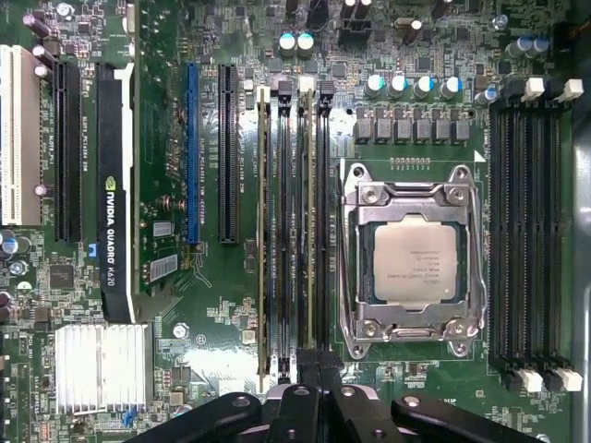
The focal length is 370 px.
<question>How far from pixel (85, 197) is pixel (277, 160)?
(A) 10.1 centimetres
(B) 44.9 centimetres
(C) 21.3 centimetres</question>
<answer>A</answer>
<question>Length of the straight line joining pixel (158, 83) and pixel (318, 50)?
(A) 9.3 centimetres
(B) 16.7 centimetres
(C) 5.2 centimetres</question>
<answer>A</answer>
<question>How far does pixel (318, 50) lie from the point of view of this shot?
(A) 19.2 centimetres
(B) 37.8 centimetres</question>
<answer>A</answer>
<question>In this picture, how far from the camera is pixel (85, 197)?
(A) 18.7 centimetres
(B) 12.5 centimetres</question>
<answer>A</answer>
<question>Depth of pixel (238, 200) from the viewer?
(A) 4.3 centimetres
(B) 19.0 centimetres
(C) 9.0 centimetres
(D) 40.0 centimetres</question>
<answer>B</answer>
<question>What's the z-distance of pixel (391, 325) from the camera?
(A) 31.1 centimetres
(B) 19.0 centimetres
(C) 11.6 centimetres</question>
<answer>B</answer>
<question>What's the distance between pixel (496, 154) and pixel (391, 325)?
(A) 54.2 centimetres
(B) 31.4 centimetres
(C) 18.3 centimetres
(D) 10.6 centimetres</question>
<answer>D</answer>
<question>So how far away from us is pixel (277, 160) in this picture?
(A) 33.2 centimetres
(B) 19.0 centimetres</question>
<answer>B</answer>
